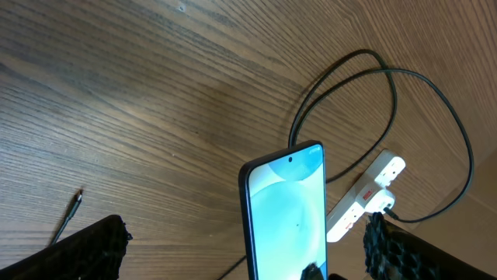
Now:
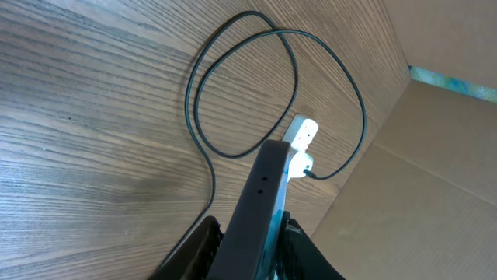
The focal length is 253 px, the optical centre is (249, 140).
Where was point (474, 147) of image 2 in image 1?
out of view
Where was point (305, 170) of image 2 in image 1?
[385, 208]
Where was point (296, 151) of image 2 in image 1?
[379, 187]
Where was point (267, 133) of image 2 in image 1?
[352, 164]
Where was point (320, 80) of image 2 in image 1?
[416, 118]
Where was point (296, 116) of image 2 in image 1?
[383, 151]
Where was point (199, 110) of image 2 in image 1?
[298, 137]
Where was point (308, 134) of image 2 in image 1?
[394, 172]
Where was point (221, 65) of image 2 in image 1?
[327, 98]
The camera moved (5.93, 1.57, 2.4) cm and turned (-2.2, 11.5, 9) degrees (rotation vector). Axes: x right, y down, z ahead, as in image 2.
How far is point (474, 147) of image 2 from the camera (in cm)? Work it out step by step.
In image 1: out of view, so can't triangulate
Estimated depth: about 59.8 cm
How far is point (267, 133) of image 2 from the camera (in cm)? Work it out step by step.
In image 1: (352, 164)
Lens distortion: small
Without the rotation = (352, 164) rotated by (2.2, -11.5, -9) degrees = (298, 142)
Disparity in x = 298 - 267 = 31 px
Pixels from centre = 298 - 249 = 49 px
Depth = (focal length * move right - pixels from centre * move ahead) / disparity = (253 * 5.93 - 49 * 2.4) / 31 = (1500.29 - 117.6) / 31 = 1382.69 / 31 = 44.6 cm
